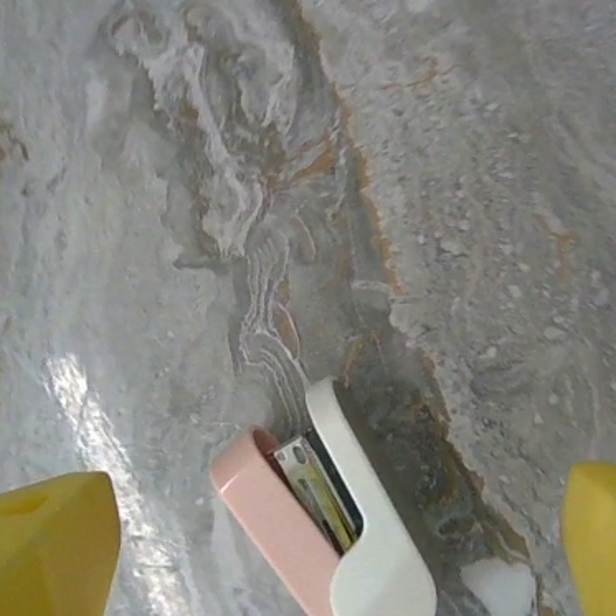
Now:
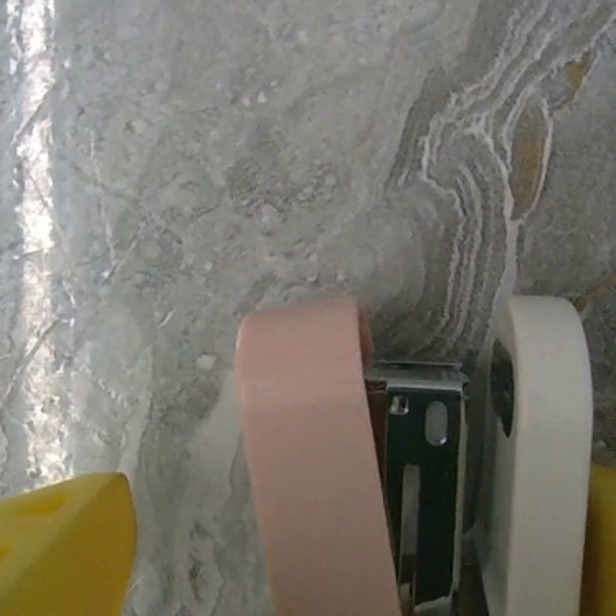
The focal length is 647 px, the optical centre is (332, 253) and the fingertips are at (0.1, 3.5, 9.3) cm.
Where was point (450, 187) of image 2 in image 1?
[261, 361]
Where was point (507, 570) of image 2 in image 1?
[353, 500]
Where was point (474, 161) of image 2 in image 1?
[265, 344]
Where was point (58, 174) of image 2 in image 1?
[98, 451]
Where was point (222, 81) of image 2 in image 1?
[148, 371]
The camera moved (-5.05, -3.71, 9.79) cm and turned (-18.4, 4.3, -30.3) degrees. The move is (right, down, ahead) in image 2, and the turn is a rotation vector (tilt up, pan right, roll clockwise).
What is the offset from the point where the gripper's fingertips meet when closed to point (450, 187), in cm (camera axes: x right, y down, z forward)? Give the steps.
Same point in image 1: (261, 361)
Lens distortion: small
Corrected for the turn = (261, 361) rotated by (18.4, -4.3, 30.3) degrees = (221, 96)
Disparity in x = 221 - 450 = -229 px
Pixels from centre = 221 - 332 = -111 px
Depth = (focal length · move right - pixels from centre · move ahead) / disparity = (647 · (-5.05) - (-111) · 9.79) / (-229) = (-3267.35 - (-1086.69)) / (-229) = -2180.66 / (-229) = 9.5 cm
Right of the camera = (x - centre x) · depth / focal length = (450 - 332) · 9.5 / 647 = 1.7 cm
Down from the camera = (y - centre y) · depth / focal length = (187 - 253) · 9.5 / 647 = -1.0 cm
From the fingertips = (right, down, depth) - fingertips = (1.7, -1.0, 9.5) - (0.1, 3.5, 9.3) = (1.6, -4.5, 0.2) cm
Would the fingertips close on that exact spot? no
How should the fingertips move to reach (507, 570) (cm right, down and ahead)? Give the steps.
Same point in image 1: (353, 500)
Lens distortion: small
Corrected for the turn = (353, 500) rotated by (18.4, -4.3, 30.3) degrees = (238, 257)
Disparity in y = 257 - 570 = -313 px
Pixels from centre = 257 - 253 = 4 px
Depth = (focal length · move down - pixels from centre · move ahead) / disparity = (647 · (-3.71) - 4 · 9.79) / (-313) = (-2400.37 - 39.16) / (-313) = -2439.53 / (-313) = 7.8 cm
Right of the camera = (x - centre x) · depth / focal length = (507 - 332) · 7.8 / 647 = 2.1 cm
Down from the camera = (y - centre y) · depth / focal length = (570 - 253) · 7.8 / 647 = 3.8 cm
From the fingertips = (right, down, depth) - fingertips = (2.1, 3.8, 7.8) - (0.1, 3.5, 9.3) = (2.0, 0.3, -1.5) cm
Would the fingertips close on that exact spot? maybe
